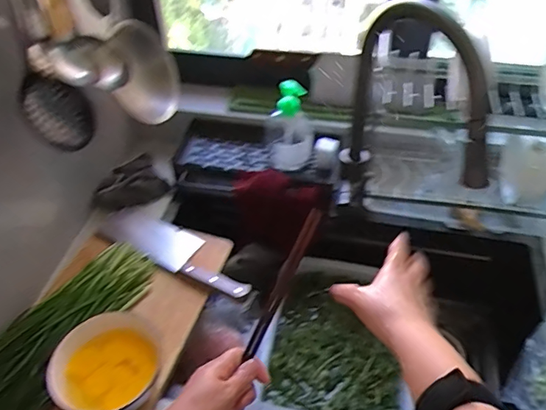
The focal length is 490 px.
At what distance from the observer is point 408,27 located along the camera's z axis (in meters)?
0.807

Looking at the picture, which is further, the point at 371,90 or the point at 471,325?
the point at 471,325

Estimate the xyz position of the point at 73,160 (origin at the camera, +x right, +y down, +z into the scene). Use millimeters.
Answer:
(-364, -81, 897)

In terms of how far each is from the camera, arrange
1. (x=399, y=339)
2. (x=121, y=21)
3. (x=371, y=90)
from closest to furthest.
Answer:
(x=399, y=339) → (x=371, y=90) → (x=121, y=21)

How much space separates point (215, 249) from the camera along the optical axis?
32.15 inches

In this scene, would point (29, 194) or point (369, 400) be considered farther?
point (29, 194)

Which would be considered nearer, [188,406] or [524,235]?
[188,406]

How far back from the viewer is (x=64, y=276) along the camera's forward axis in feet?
2.654

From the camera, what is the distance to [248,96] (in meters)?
0.982

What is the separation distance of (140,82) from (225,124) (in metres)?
0.176

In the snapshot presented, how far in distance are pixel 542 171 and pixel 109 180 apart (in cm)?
74.7

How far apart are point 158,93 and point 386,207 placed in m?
0.479

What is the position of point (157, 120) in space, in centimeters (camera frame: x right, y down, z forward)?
(-20.8, -15.3, 88.3)

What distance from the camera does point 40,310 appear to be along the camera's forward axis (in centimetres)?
70.8

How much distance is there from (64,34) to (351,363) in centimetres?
66.6

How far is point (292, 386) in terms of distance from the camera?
0.802 meters

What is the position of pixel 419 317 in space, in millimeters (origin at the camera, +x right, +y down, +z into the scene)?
(130, 100, 443)

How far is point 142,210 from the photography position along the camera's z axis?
0.905 m

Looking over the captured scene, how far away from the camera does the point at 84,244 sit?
2.718ft

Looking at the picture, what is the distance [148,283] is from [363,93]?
444mm

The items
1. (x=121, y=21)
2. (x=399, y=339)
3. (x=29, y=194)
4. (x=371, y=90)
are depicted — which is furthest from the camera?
(x=29, y=194)

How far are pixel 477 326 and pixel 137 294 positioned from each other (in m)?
0.630

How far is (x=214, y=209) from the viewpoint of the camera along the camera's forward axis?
928mm
